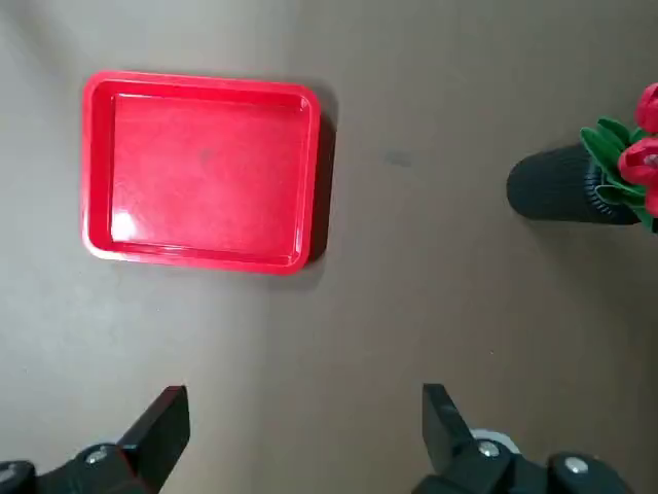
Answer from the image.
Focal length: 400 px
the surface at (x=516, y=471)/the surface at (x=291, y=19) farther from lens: surface at (x=291, y=19)
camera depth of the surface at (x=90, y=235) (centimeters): 57.3
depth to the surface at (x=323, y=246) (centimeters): 59.3
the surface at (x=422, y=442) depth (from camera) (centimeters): 61.9
